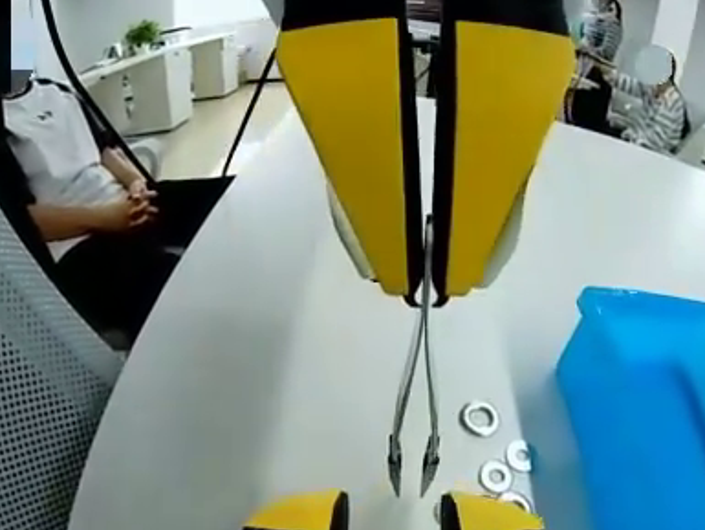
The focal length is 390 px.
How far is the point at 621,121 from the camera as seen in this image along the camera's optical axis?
185.7cm

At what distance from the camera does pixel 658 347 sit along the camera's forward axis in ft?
0.581

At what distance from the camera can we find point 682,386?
0.553 ft

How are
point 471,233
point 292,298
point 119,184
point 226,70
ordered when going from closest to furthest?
point 471,233, point 292,298, point 119,184, point 226,70

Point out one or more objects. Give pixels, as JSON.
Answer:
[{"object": "tweezers", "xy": [433, 376]}]

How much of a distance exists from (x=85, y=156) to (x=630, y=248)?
958 mm

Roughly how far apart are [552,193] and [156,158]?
3.057 ft

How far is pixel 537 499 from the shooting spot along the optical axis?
13.0 cm

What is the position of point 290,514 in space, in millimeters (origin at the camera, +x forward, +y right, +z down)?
(81, -17, 60)

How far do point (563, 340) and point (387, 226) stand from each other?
0.197 m

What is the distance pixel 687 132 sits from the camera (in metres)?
1.416

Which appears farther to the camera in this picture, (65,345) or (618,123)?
(618,123)

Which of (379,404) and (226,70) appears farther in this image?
(226,70)

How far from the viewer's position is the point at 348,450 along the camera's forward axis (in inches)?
6.03

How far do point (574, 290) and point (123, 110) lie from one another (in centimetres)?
391.5

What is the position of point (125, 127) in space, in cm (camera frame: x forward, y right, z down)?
(308.9, -217.6, -137.2)

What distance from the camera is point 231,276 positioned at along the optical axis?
24.6 centimetres

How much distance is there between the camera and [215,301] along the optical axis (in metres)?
0.226
